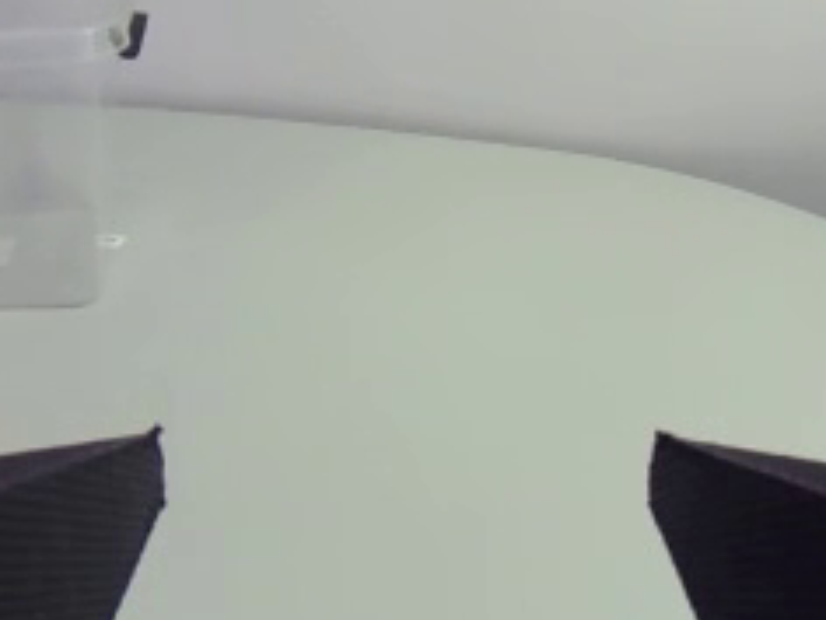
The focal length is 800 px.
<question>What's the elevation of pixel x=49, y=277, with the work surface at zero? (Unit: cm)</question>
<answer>It's 2.2 centimetres up.</answer>
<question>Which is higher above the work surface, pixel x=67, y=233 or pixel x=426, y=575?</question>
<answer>Pixel x=67, y=233 is higher.</answer>
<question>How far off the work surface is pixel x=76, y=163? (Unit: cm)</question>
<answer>Its height is 9.9 centimetres.</answer>
